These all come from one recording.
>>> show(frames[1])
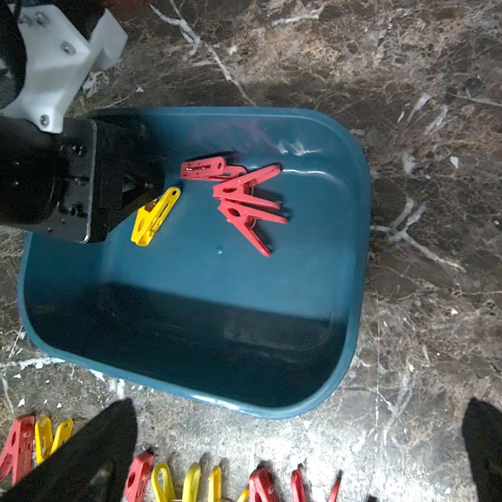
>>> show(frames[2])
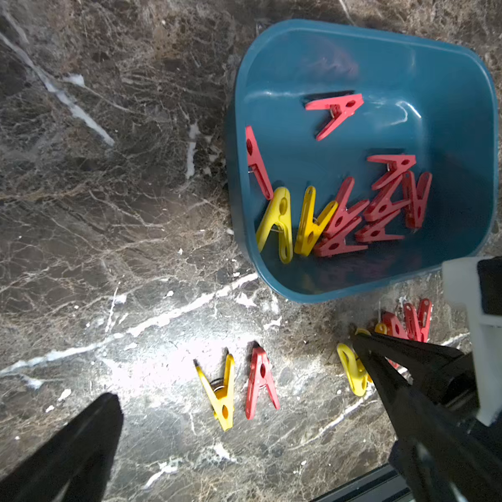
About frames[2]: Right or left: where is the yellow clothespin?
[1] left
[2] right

[2] right

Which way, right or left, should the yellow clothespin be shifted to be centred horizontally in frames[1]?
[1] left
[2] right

[2] right

